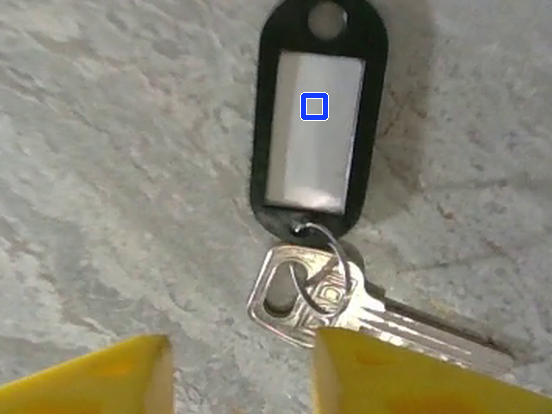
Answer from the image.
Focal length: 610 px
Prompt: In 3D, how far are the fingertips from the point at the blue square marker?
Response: 4 cm

